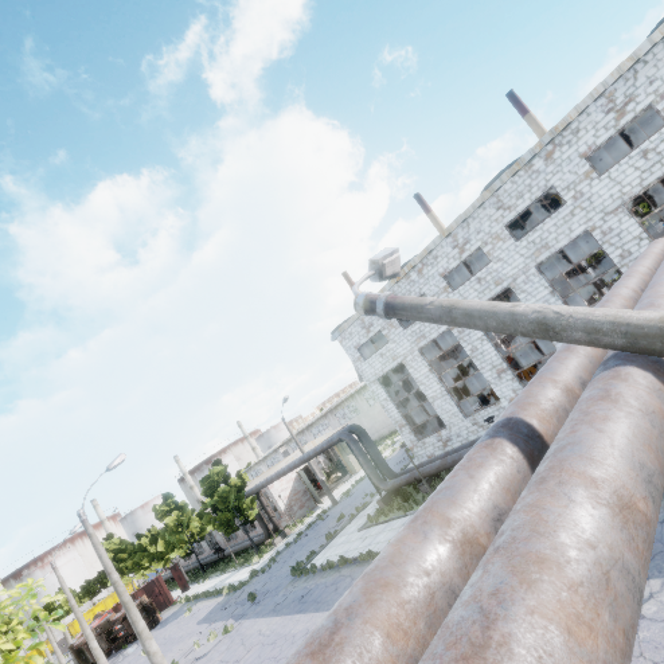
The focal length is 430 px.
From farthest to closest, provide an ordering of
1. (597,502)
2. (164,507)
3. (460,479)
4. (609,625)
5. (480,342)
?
(164,507), (480,342), (460,479), (597,502), (609,625)

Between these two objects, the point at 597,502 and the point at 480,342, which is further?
the point at 480,342

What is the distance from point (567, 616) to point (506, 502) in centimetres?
150

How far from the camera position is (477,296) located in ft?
75.2

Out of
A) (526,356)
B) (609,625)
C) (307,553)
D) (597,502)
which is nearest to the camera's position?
(609,625)

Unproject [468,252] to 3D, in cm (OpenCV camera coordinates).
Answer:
(744, -432, 2253)

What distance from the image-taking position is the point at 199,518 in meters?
49.5

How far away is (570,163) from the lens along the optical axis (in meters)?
18.0

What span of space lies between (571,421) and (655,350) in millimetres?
1029

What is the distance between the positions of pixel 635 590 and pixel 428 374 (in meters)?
25.9

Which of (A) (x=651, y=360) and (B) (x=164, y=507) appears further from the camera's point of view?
(B) (x=164, y=507)

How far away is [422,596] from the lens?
86.0 inches

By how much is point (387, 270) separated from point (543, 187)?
16357 millimetres

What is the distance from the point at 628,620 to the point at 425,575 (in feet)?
3.33

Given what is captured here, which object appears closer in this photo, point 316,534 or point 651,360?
point 651,360

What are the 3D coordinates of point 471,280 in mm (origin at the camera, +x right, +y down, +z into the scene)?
(7711, -2846, 22909)

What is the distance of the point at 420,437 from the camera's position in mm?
30040

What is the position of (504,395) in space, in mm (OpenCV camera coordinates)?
(9869, 3587, 23642)

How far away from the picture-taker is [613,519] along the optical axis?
1717 mm

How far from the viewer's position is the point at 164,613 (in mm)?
43438

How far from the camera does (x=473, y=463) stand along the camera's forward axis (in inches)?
121

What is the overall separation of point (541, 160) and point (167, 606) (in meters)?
51.5

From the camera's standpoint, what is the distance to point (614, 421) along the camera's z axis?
2288mm
